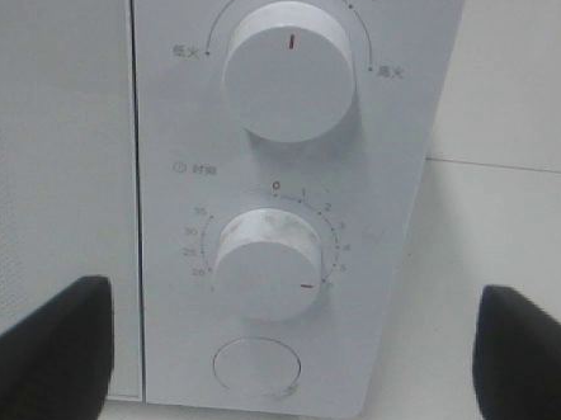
Prompt: To move the timer dial at <269, 264> onto the spot where the round button at <259, 367> is, which way and how far in camera left/right, up/down and forward/back?
A: 7 millimetres to the left, 49 millimetres up, 50 millimetres forward
B: 7 millimetres to the left, 49 millimetres down, 50 millimetres forward
Response: B

Prompt: Is the 10 millimetres opening of the gripper too small for the timer dial?
A: Yes
B: No
Response: A

